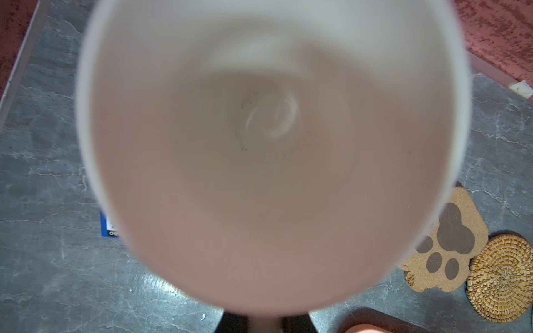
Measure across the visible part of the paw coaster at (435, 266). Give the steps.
Real span ≈ 11.7 cm
Edge pixels: (420, 292), (477, 210)
Apparent span = √((477 - 420)² + (292 - 210)²) = 100 px
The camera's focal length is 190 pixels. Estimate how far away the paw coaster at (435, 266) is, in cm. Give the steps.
Depth = focal length × real span / apparent span = 190 × 11.7 / 100 = 22.2 cm
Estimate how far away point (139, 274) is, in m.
0.194
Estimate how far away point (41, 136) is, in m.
0.179
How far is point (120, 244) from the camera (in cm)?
19.1
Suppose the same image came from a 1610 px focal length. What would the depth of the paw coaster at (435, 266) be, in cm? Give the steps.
Depth = focal length × real span / apparent span = 1610 × 11.7 / 100 = 188.4 cm
